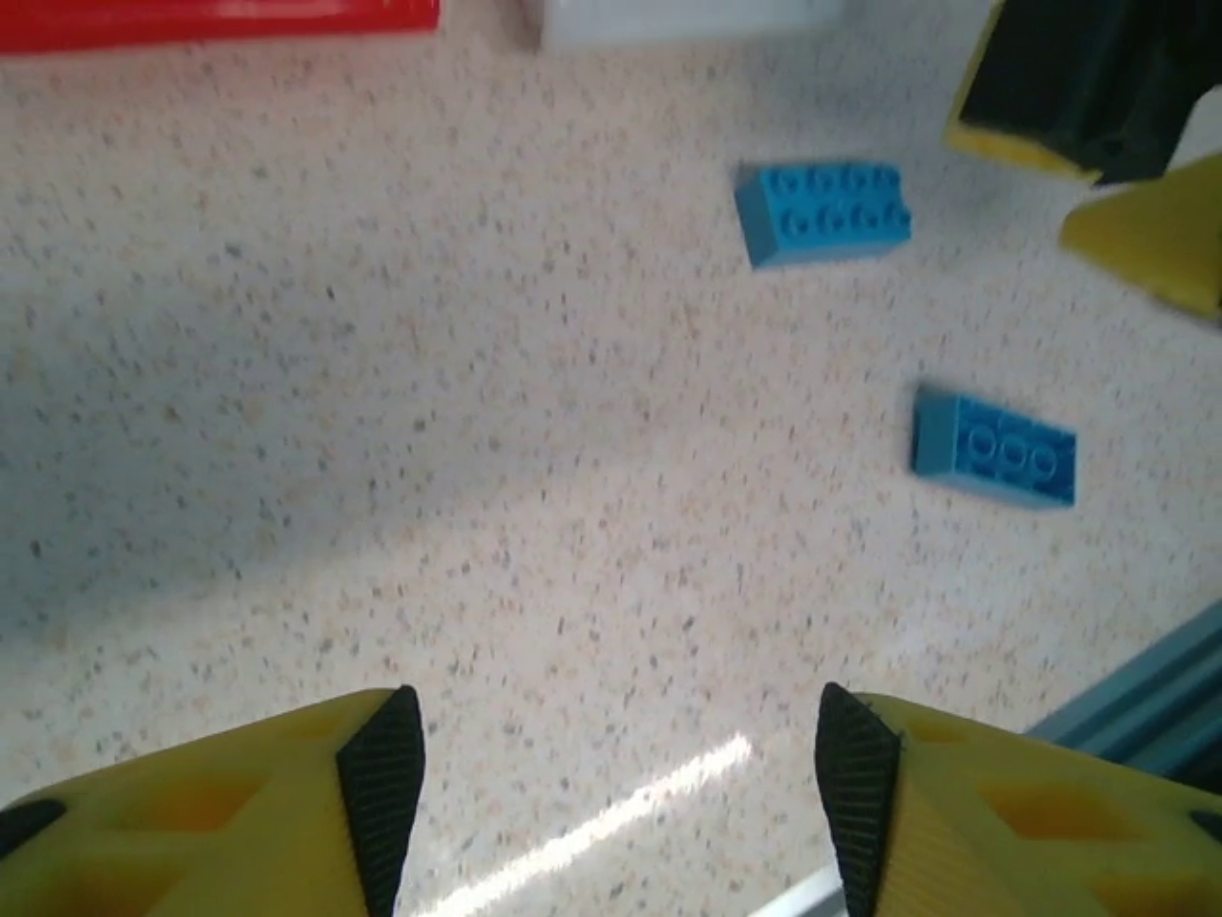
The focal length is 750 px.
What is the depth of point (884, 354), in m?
0.30
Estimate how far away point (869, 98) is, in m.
0.32
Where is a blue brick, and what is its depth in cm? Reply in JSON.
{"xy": [986, 449], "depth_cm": 28.4}
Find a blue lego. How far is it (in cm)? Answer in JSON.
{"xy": [833, 211], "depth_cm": 27.2}
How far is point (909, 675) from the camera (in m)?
0.28
